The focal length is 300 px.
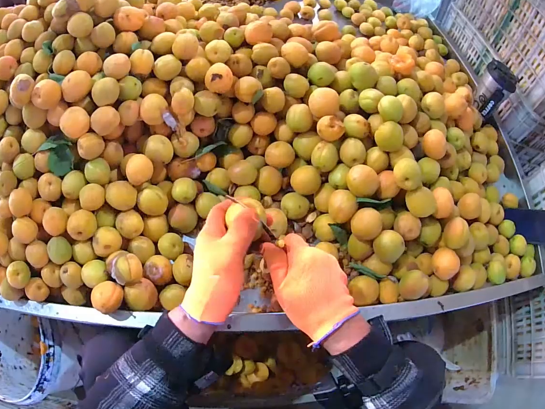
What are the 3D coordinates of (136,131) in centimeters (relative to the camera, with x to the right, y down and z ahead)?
(-23.1, -13.0, 46.1)

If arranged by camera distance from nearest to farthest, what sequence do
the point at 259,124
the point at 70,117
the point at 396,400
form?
the point at 396,400, the point at 70,117, the point at 259,124

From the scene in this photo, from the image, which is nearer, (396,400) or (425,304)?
(396,400)

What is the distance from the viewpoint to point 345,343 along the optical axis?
291mm

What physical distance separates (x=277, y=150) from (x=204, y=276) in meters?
0.258

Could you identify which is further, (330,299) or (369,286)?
(369,286)

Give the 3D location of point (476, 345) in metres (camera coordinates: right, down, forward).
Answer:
(0.608, 0.383, 0.626)

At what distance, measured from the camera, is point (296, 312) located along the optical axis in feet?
0.990

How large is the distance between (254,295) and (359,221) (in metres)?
0.199

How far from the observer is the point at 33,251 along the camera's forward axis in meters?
0.351

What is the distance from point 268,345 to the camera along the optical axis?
0.535 metres

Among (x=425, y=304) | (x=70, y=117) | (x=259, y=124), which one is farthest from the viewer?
(x=259, y=124)

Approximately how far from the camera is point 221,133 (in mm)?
494

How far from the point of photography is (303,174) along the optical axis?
1.560ft

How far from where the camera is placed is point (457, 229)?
0.406 m

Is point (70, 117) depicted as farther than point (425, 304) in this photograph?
No

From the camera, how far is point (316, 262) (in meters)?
0.315

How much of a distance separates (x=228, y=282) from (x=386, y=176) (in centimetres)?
29.3

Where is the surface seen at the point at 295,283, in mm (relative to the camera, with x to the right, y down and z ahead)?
(25, 82, 303)

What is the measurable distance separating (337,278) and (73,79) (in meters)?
0.465

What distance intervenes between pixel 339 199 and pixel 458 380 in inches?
29.77

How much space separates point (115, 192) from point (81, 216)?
2.60 inches

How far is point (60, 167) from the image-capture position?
37.9 centimetres
